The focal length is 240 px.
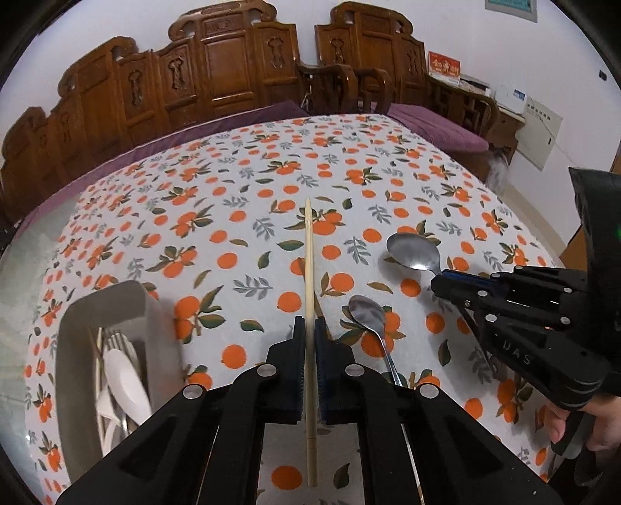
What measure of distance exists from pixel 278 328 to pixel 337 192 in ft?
0.66

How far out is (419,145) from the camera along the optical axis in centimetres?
43.1

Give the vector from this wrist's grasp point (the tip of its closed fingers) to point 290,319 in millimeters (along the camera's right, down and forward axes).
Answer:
(-17, 11, 68)

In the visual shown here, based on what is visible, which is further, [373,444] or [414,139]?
[414,139]

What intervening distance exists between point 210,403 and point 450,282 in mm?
167

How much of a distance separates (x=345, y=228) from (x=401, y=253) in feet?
0.29

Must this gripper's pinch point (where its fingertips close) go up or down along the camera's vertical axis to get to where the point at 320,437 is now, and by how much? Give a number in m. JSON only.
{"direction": "down", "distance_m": 0.089}

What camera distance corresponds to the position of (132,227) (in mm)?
279

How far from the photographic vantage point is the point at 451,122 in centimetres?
89.3

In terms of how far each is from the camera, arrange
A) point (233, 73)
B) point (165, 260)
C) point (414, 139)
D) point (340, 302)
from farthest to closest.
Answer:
1. point (233, 73)
2. point (414, 139)
3. point (165, 260)
4. point (340, 302)

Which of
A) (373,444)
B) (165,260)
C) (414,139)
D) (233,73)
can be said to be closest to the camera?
(373,444)

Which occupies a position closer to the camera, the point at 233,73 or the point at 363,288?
the point at 363,288

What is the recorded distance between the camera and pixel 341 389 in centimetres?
7.4

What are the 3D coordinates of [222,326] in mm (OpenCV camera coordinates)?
(-76, 53, 193)

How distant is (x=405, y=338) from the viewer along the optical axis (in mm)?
184

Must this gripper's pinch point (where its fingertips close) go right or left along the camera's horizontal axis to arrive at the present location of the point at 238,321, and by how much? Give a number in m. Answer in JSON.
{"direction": "left", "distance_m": 0.061}

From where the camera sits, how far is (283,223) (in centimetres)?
27.1

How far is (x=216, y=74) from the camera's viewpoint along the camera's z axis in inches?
30.95

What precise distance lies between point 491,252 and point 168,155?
0.63 metres

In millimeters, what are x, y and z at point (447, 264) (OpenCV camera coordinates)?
(151, 0, 232)

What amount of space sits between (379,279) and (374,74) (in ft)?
2.39

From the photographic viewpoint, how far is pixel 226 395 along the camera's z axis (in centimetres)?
6.6

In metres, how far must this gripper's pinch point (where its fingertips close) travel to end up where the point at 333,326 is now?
0.07

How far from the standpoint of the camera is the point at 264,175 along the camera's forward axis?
0.34 meters

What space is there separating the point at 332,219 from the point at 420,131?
0.73 meters

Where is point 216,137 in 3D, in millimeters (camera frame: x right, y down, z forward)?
(-214, -291, 462)

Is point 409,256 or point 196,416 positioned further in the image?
point 409,256
